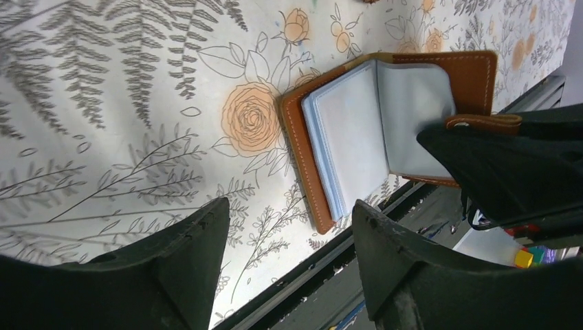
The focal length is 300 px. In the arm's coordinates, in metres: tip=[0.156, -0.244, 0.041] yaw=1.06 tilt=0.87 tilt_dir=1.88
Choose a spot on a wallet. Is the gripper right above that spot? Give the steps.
Wallet: at (468, 67)
Spot straight below the gripper: (253, 187)
Gap right in the image: about 0.098 m
Gap up in the image: about 0.068 m
Image right, in the arm's axes = (cos(yaw), sin(yaw)) = (cos(1.06), sin(1.06)) = (0.489, 0.872)
Image up, in the arm's axes = (-sin(yaw), cos(yaw)) = (-0.872, 0.489)
Move = gap right * image right + gap up * image up = 0.098 * (0.489, 0.872) + 0.068 * (-0.872, 0.489) = (-0.011, 0.119) m
New position = tip + move = (0.156, -0.244) + (-0.011, 0.119) = (0.145, -0.125) m
Distance to move = sqrt((-0.011)^2 + 0.119^2) = 0.120 m
Lined up (within 0.02 m)? 0.120 >= 0.02, so no
